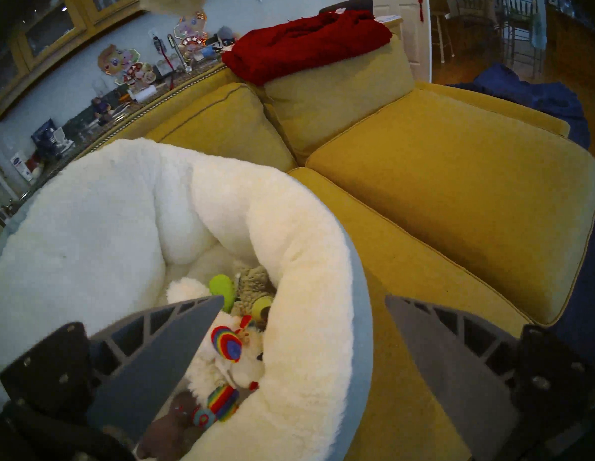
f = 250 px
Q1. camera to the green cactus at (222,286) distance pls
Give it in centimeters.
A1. Seen from the camera, the green cactus at (222,286) lies at a depth of 32.8 cm.

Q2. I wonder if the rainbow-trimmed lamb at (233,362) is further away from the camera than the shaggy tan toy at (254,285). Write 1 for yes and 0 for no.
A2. 0

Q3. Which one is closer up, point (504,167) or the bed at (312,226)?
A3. Of point (504,167) and the bed at (312,226), the camera is closer to the bed at (312,226).

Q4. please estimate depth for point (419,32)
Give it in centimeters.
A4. Point (419,32) is at a depth of 194.6 cm.

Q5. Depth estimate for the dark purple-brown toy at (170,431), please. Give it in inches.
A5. Along the camera's viewing axis, the dark purple-brown toy at (170,431) is 8.4 in out.

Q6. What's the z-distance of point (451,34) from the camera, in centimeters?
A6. Relative to the camera, point (451,34) sits at a depth of 243.0 cm.

